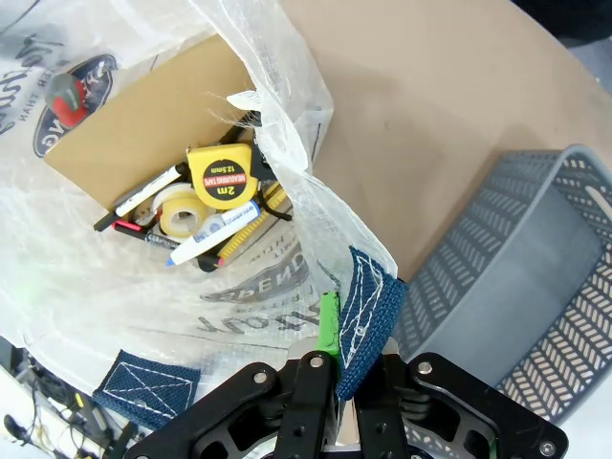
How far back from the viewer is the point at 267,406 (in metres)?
0.094

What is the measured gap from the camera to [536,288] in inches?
13.46

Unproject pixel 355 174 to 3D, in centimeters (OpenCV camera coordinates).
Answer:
(4.5, -6.2, 34.5)

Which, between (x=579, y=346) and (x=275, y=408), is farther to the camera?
(x=579, y=346)

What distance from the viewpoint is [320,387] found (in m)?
0.093

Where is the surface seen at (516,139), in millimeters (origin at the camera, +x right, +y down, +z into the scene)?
(224, -105, 322)

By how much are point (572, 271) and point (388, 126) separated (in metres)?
0.277

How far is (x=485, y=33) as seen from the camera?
298mm

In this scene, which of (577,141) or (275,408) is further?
(577,141)

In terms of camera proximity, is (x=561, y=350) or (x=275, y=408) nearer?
(x=275, y=408)

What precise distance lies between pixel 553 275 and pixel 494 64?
24.8cm

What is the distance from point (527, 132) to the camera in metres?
0.319

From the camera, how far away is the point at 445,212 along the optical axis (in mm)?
347

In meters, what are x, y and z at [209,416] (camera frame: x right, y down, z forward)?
(-0.028, 0.049, 0.083)

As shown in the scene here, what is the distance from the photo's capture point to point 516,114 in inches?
12.43

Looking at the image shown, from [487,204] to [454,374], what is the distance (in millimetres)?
250

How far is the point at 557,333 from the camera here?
32.4 cm

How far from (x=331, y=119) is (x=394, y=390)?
0.289 m

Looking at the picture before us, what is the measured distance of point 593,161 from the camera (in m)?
0.197

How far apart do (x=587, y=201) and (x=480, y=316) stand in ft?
0.574

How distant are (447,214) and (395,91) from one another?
138 mm
